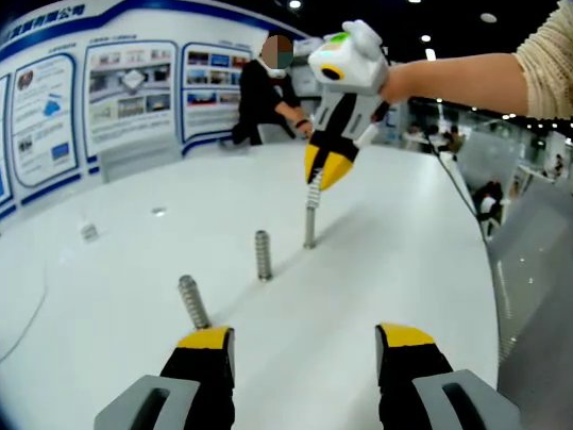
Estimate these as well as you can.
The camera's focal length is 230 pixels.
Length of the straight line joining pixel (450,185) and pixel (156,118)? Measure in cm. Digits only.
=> 227
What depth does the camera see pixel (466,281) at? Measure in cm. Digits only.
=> 21
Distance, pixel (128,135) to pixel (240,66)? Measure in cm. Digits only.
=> 153
